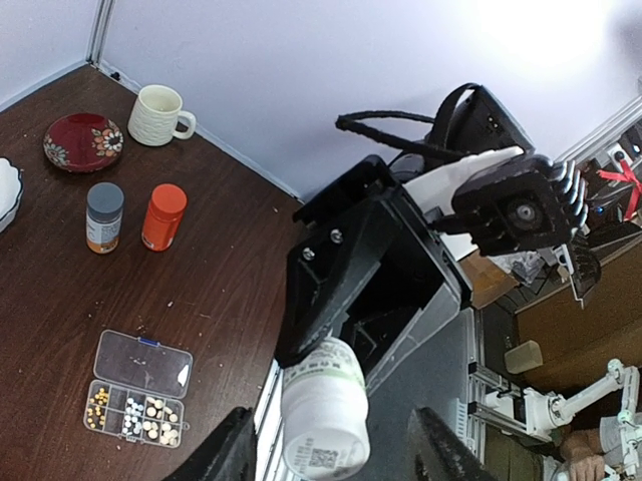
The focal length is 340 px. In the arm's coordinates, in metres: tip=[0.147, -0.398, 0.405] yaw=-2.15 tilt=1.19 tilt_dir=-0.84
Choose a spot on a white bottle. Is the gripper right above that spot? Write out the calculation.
White bottle: at (324, 401)
Going straight down, the gripper lands at: (333, 425)
Offset right in the image ≈ -0.007 m
Offset up in the image ≈ 0.006 m
Image right, in the arm's axes = (cos(yaw), sin(yaw)) = (cos(-2.15), sin(-2.15)) = (-0.547, -0.837)
Image up, in the arm's axes = (-sin(yaw), cos(yaw)) = (0.837, -0.547)
Move = offset right · image right + offset up · image up = -0.007 · (-0.547, -0.837) + 0.006 · (0.837, -0.547) = (0.009, 0.003) m
Target = tip + move = (0.147, -0.398) + (0.009, 0.003) = (0.156, -0.395) m
Length of the move = √(0.009² + 0.003²) = 0.009 m
Lined up (within 0.02 m)? 0.009 < 0.02, so yes
